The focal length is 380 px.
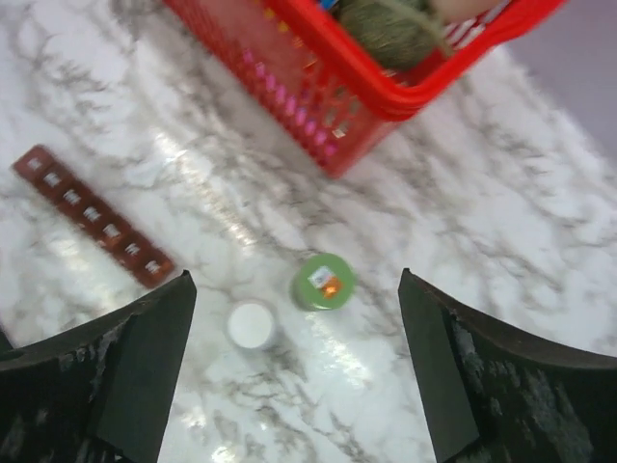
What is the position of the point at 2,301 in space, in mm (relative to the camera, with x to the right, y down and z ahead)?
(-320, 70, 388)

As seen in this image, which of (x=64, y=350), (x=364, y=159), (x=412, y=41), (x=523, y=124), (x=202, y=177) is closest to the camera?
(x=64, y=350)

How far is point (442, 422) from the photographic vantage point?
10.3cm

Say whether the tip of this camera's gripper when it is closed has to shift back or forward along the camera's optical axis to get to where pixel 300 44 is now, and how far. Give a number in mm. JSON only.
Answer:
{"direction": "forward", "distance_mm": 113}

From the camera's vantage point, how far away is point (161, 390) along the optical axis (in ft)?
0.381

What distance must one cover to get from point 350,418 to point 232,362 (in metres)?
0.140

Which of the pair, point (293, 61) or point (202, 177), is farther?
point (202, 177)

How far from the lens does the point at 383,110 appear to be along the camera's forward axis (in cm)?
22.8

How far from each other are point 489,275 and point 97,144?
48.9 centimetres

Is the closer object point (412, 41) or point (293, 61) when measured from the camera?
point (293, 61)

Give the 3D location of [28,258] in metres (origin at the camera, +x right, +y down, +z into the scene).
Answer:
(-0.302, 0.026, 0.400)

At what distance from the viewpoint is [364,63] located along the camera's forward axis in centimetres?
21.8

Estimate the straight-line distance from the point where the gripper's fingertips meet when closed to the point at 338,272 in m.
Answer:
0.182

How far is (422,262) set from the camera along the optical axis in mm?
451

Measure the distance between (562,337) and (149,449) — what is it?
1.624 feet

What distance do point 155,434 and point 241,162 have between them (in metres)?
0.369

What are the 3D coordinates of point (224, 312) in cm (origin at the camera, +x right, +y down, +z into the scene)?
(-9.5, 8.6, 41.2)

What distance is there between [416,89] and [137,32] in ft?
1.353

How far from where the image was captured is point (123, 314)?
0.104 metres

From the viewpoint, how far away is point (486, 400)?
0.253 ft

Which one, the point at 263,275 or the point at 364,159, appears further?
the point at 364,159

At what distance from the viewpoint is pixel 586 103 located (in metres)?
0.495

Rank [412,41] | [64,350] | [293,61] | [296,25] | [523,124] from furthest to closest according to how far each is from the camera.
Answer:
[523,124], [412,41], [293,61], [296,25], [64,350]

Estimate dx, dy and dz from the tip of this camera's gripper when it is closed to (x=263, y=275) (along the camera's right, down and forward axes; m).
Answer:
(-0.047, 0.027, 0.276)

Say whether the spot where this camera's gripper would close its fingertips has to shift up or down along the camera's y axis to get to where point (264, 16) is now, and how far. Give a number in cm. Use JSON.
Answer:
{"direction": "up", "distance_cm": 17.7}

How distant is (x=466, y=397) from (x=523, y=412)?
24 mm

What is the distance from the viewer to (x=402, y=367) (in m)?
0.422
